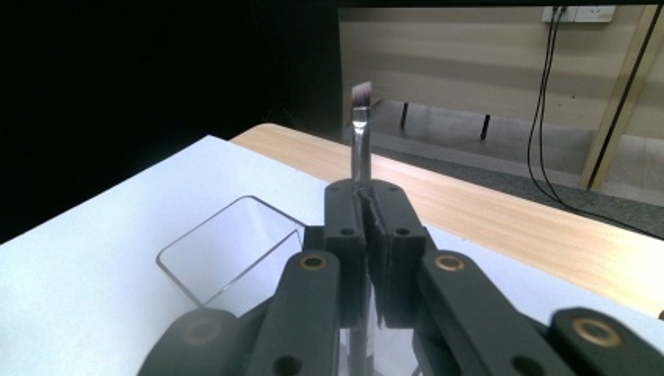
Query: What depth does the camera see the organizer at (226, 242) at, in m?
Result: about 0.195 m
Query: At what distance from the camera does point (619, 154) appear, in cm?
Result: about 141.0 cm
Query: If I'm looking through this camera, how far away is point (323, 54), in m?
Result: about 1.186 m
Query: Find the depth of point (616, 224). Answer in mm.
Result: about 1137 mm
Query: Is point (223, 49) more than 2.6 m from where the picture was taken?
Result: no
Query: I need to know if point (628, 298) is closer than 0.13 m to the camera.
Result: no
